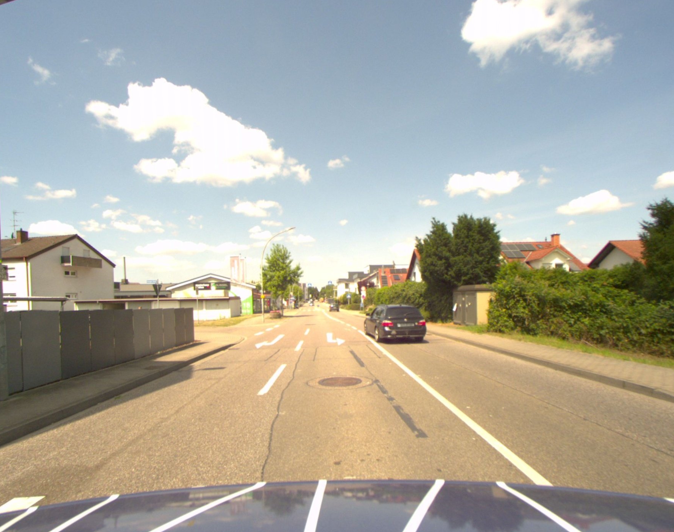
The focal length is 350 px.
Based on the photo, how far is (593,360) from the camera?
8549 mm

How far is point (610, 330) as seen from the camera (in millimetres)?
13581

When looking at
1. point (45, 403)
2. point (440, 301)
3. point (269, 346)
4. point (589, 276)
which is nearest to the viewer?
point (45, 403)

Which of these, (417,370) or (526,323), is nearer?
(417,370)

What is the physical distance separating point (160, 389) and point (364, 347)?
24.9 feet

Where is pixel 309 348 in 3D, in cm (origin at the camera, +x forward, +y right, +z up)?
(1285, -109, -315)

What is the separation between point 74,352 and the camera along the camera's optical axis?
709 centimetres

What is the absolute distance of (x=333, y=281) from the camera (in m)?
70.1

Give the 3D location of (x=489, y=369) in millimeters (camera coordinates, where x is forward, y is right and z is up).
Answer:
(8334, 3690, -2533)

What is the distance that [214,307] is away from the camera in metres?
37.0

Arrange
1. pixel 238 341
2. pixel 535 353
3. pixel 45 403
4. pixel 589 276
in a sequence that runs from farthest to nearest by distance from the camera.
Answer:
pixel 589 276, pixel 238 341, pixel 535 353, pixel 45 403

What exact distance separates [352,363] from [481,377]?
3.37m

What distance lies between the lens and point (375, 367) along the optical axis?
879 centimetres

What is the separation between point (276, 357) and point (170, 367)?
3.23 metres

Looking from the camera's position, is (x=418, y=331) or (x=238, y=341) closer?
(x=418, y=331)

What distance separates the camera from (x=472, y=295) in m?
18.2

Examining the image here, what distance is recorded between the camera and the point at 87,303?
36.1 meters

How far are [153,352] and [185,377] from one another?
298 cm

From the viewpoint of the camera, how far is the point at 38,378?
20.1 ft

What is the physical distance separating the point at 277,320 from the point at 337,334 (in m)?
14.6

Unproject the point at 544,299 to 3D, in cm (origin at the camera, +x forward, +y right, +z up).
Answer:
(1372, 802, -135)

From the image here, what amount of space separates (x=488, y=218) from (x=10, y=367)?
20.7 m

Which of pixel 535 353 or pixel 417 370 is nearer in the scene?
pixel 417 370
